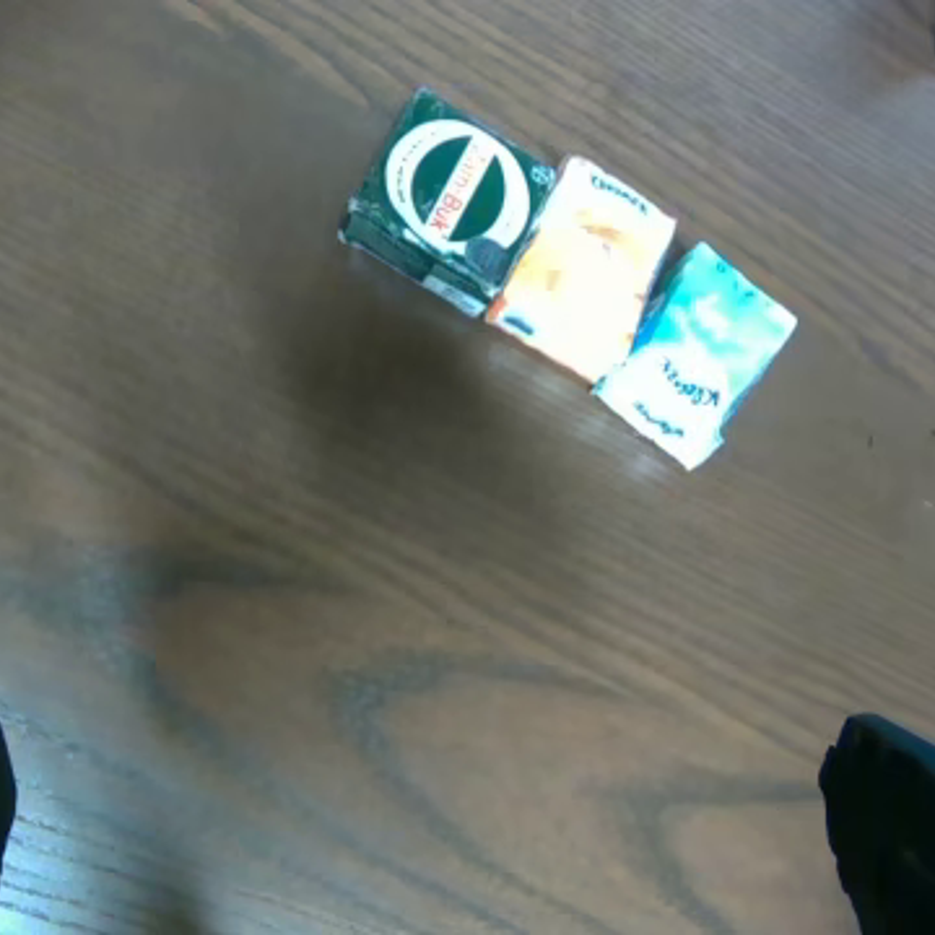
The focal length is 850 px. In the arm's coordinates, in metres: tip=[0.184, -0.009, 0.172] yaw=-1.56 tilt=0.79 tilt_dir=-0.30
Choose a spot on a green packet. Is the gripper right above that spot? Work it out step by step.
Green packet: at (453, 190)
Spot straight below the gripper: (233, 733)
Error right in the picture ~ 0.064 m
Error up in the picture ~ 0.189 m
Picture right, in the arm's axes = (cos(yaw), sin(yaw)) = (cos(-1.56), sin(-1.56)) = (0.011, -1.000)
Picture up, in the arm's axes = (-sin(yaw), cos(yaw)) = (1.000, 0.011)
Move = error right * picture right + error up * picture up = 0.064 * (0.011, -1.000) + 0.189 * (1.000, 0.011) = (0.190, -0.062) m
New position = tip + move = (0.184, -0.009) + (0.190, -0.062) = (0.374, -0.071) m
Distance to move = sqrt(0.190**2 + (-0.062)**2) = 0.200 m
Lined up (within 0.02 m)? 0.200 >= 0.02, so no
